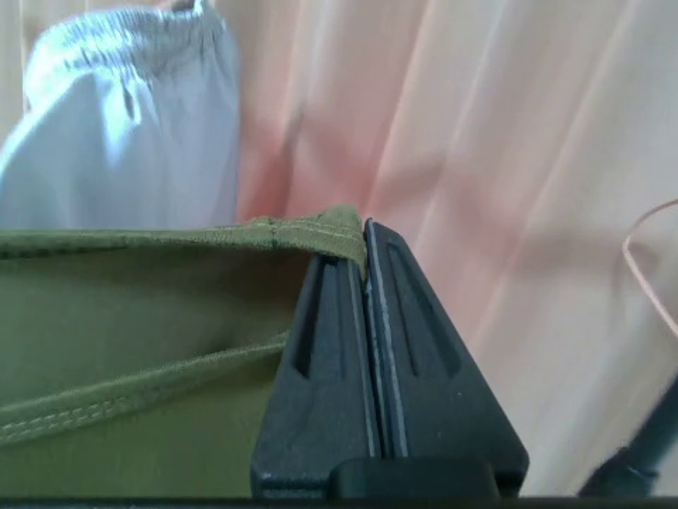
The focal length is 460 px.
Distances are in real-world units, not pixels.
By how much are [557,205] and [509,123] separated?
0.280 feet

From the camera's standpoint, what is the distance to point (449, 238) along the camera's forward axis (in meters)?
0.463

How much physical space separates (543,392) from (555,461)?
0.090m

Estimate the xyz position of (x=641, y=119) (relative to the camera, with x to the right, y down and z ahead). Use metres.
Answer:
(0.245, -0.109, 0.374)

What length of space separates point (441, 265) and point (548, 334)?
12.4 cm

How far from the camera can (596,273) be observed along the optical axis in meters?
0.423

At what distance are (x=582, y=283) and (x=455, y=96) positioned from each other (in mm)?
209

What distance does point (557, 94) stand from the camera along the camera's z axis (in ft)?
1.274

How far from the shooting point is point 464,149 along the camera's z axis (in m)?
0.430

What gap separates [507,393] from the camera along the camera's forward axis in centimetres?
49.5

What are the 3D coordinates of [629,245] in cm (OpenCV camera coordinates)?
(25.5, -0.8, 40.6)

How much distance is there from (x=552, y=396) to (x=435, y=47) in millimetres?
366

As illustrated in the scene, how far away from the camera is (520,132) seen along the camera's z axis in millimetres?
407

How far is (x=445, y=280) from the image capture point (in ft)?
1.576

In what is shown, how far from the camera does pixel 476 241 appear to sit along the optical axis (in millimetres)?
453

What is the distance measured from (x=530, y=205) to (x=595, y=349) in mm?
157

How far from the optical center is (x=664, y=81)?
361 mm

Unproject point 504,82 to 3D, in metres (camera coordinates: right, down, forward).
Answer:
(0.144, -0.149, 0.401)
